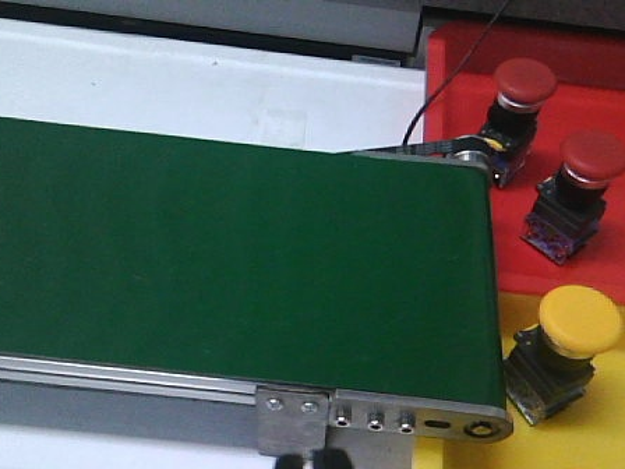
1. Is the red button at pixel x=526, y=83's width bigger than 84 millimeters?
Nope
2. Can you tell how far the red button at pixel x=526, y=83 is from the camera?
0.415 meters
